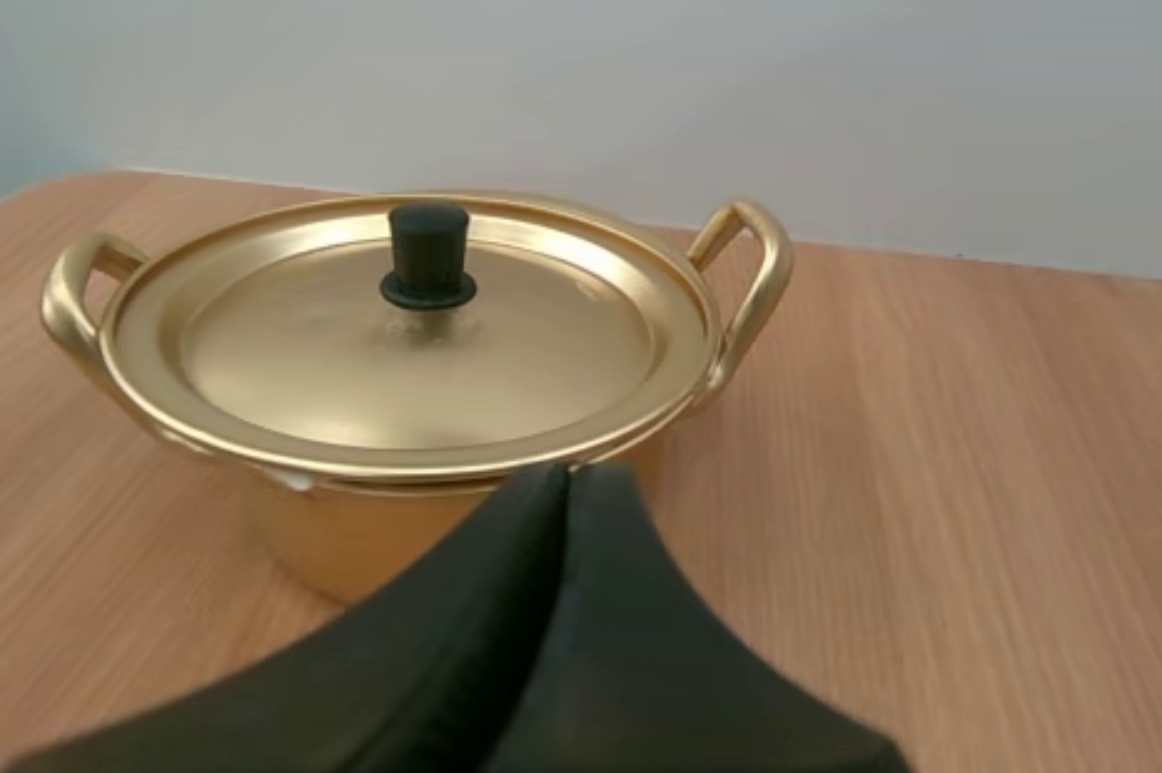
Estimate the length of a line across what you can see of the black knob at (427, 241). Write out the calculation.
Physical size ≈ 3.1 cm
Edge pixels: (427, 203), (427, 310)
Apparent size = 310 - 203 = 107 px
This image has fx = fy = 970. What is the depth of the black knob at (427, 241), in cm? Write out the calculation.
Distance = focal length * physical size / apparent size = 970 * 3.1 / 107 = 28.1 cm
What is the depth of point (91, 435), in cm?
33.6
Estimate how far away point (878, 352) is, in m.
0.419
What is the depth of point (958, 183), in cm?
48.3
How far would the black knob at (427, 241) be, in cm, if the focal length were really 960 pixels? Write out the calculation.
Distance = focal length * physical size / apparent size = 960 * 3.1 / 107 = 27.8 cm
